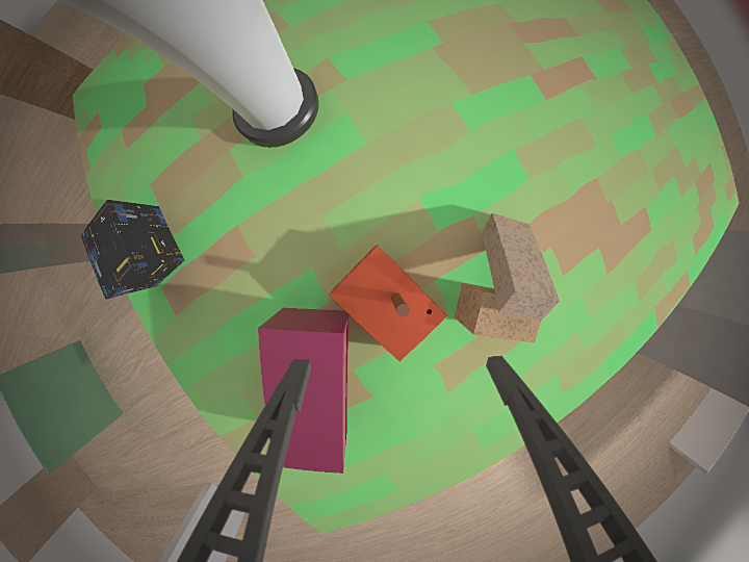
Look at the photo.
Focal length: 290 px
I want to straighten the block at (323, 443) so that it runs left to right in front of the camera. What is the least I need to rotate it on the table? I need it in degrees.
88°.

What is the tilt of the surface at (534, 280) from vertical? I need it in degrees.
42°.

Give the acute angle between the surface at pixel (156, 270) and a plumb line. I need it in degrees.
0°.

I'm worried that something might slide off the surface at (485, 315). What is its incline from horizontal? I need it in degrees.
1°.

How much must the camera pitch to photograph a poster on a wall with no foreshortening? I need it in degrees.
82°.

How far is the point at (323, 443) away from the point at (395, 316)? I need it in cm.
13.2 cm.

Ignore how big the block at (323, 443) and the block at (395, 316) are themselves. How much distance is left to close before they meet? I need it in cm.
0.6 cm.

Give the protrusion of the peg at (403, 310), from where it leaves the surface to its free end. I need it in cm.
4.6 cm.

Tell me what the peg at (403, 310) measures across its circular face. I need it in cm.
0.9 cm.

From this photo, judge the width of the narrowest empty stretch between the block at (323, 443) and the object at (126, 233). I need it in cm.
12.7 cm.

